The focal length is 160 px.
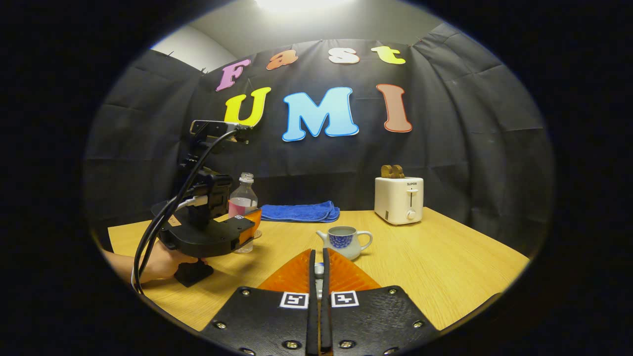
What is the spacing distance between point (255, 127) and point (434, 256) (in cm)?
90.4

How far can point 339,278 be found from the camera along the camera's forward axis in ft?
0.289

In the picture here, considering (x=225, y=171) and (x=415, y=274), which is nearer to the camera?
(x=415, y=274)

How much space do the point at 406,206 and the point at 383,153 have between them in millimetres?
326

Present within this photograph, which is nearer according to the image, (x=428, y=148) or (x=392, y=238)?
(x=392, y=238)

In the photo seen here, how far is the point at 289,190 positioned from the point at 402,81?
2.971ft

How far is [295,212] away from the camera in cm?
59.6

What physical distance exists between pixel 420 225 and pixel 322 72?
3.045 feet

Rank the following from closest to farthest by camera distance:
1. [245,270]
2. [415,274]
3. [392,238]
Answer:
[415,274], [245,270], [392,238]

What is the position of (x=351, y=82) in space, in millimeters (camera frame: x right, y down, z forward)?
(176, -584, 656)

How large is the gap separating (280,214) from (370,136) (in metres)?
0.536

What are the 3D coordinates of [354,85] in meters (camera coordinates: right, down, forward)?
(0.189, -0.560, 0.654)

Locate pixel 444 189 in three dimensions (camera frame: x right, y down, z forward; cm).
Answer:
(59.6, 4.2, 56.9)

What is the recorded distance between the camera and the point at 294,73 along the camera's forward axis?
701 millimetres

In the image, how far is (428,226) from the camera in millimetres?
382

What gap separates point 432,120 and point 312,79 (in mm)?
675

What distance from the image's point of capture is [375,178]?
0.630 metres

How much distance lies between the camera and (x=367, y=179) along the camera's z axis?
0.671 metres

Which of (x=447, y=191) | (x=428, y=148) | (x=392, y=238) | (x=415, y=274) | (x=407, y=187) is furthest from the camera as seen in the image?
(x=428, y=148)

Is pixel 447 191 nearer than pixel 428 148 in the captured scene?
Yes

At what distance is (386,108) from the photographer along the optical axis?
63.6cm

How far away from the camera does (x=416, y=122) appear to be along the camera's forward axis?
0.618 meters

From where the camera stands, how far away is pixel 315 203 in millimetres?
718
